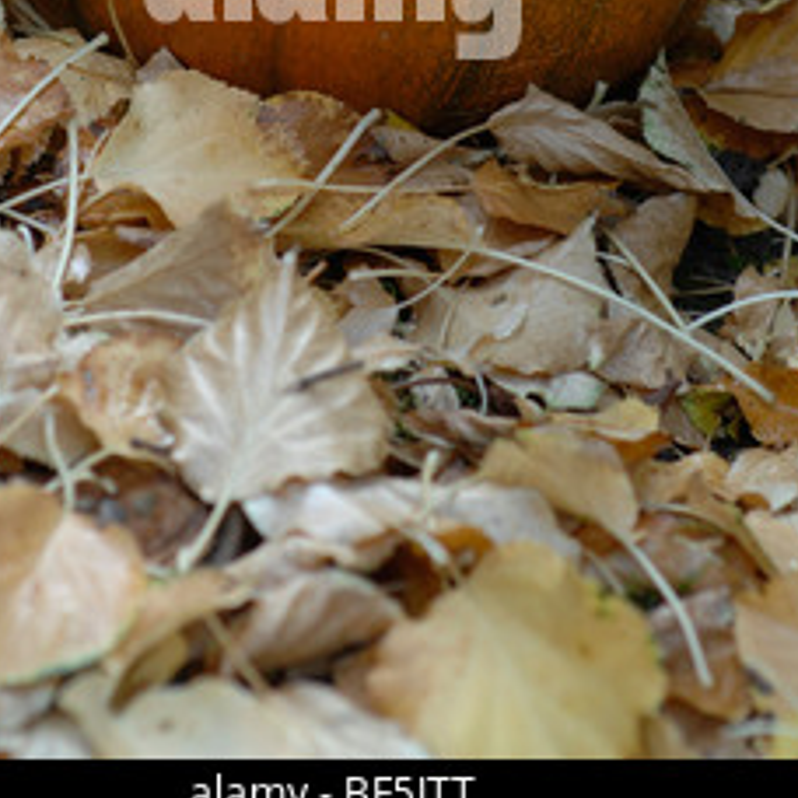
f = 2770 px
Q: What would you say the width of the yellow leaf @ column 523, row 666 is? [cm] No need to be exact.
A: 7 centimeters
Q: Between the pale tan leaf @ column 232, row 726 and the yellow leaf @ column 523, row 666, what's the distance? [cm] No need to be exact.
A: 7 centimeters
